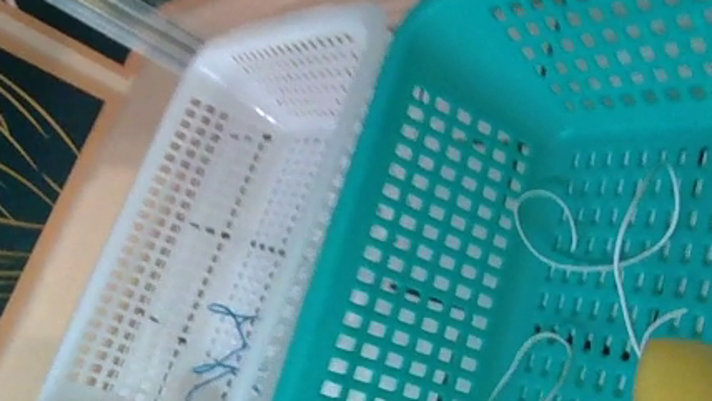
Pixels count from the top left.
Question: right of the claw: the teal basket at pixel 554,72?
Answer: Yes

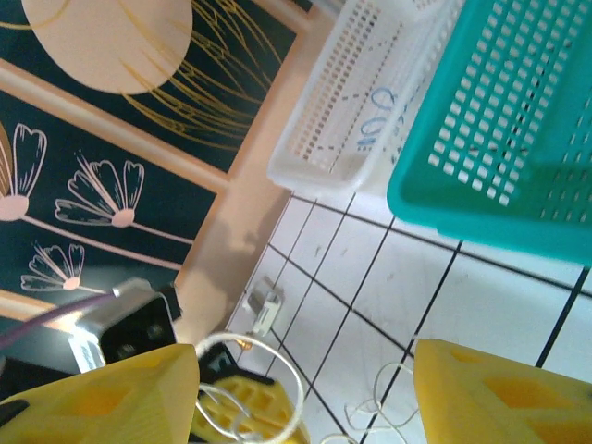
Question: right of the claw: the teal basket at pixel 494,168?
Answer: Yes

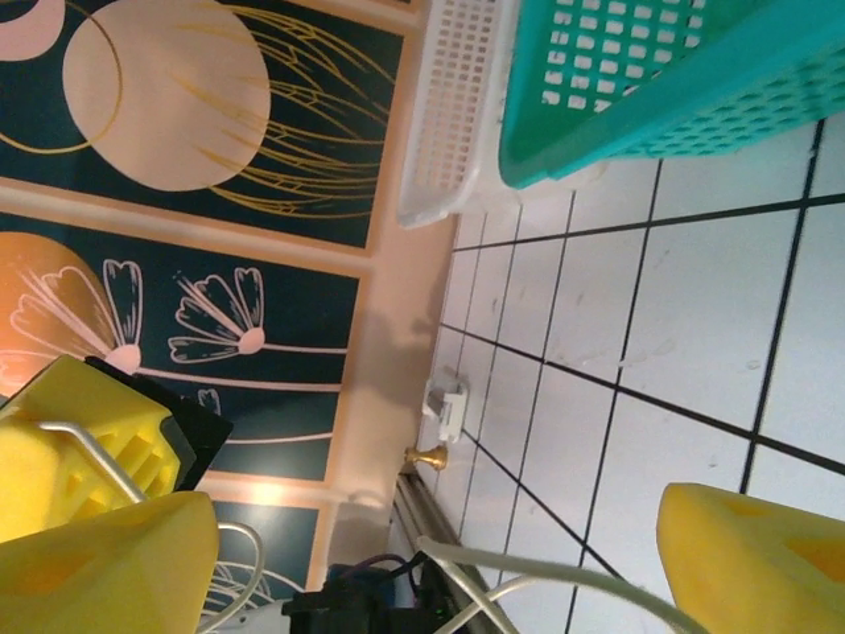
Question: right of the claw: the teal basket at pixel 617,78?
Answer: Yes

